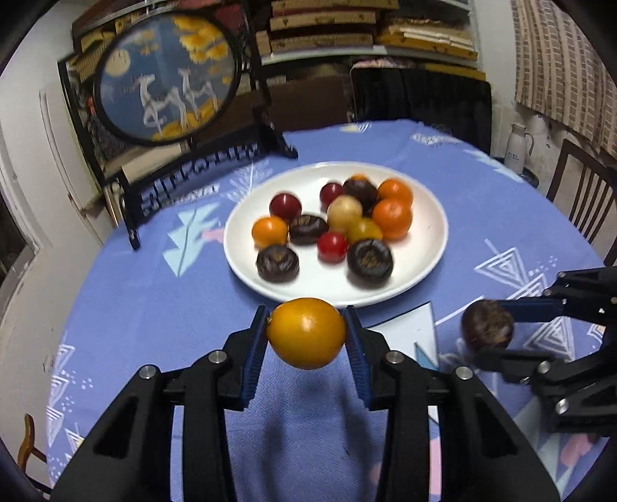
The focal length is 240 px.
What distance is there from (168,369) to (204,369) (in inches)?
6.44

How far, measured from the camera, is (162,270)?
28.7cm

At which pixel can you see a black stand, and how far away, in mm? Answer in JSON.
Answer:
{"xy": [166, 77], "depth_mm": 292}

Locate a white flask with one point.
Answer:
(519,147)

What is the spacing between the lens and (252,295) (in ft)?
0.77

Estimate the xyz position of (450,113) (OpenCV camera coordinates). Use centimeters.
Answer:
(83.9, -80.7, 99.9)

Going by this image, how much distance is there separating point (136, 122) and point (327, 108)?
990 millimetres

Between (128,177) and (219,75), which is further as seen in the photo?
(128,177)

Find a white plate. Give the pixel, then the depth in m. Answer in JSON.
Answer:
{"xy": [428, 267], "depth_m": 0.182}

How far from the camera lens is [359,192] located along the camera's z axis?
0.25 meters

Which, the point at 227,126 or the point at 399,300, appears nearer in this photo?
the point at 399,300

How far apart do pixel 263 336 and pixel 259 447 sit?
0.11 metres

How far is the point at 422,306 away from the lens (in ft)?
0.64

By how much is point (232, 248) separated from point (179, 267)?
103 mm

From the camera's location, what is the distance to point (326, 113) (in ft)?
3.47

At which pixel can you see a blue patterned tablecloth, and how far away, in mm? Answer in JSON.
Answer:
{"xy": [154, 309], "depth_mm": 239}

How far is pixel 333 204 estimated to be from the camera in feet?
0.83

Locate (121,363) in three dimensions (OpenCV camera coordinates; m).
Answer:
(-0.205, 0.123, 0.184)

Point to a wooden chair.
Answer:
(582, 187)

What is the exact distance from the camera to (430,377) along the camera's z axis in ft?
0.23

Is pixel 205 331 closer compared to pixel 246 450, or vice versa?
pixel 246 450

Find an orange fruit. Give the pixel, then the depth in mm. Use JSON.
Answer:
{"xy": [307, 333], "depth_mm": 99}

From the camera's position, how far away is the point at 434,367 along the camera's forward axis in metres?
0.15
